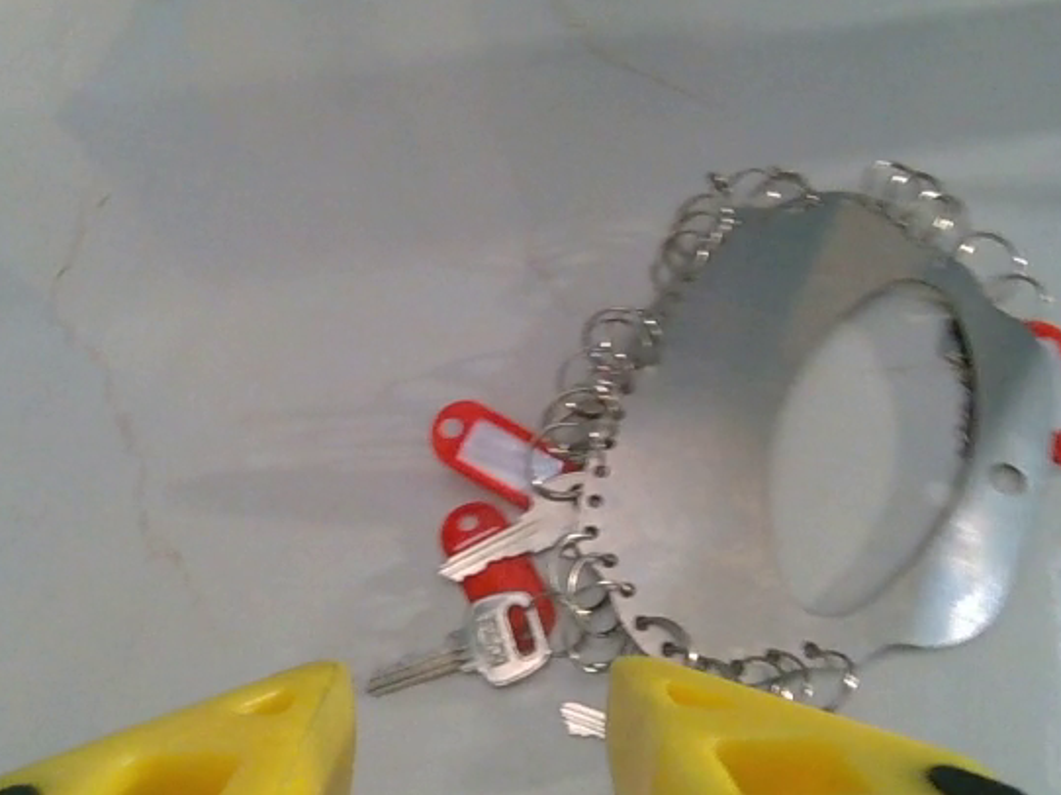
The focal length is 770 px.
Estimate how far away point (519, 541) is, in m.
0.23
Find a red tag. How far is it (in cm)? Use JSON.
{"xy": [484, 445], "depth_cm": 24.2}
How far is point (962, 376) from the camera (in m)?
0.23
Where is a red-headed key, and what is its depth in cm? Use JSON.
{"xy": [474, 519], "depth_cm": 23.8}
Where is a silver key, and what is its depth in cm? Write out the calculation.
Position in the image: (484, 647)
Opposite edges: (367, 686), (541, 625)
Apparent span = √((541 - 367)² + (686 - 625)²) = 184 px
True span ≈ 5.3 cm
Distance from the camera = focal length · true span / apparent span = 770 · 5.3 / 184 = 22.2 cm
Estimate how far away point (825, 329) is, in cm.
24.9
